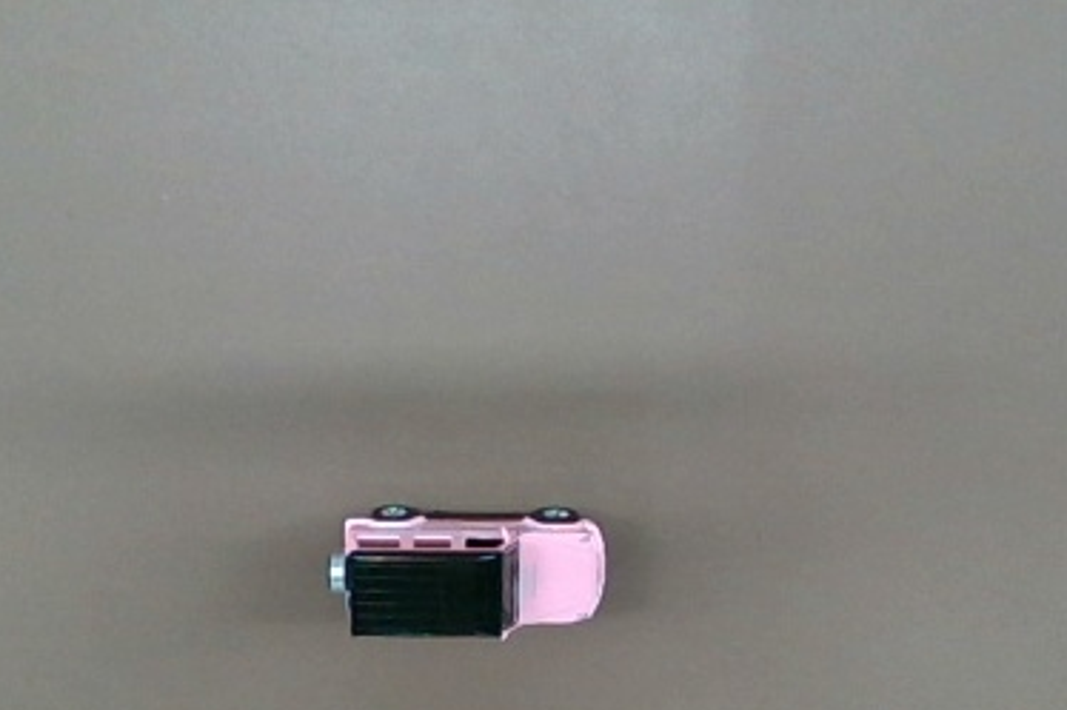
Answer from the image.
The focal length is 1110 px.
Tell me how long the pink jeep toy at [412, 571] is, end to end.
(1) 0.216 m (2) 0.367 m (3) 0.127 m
3
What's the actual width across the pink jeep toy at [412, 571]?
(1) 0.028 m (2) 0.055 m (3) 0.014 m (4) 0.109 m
2
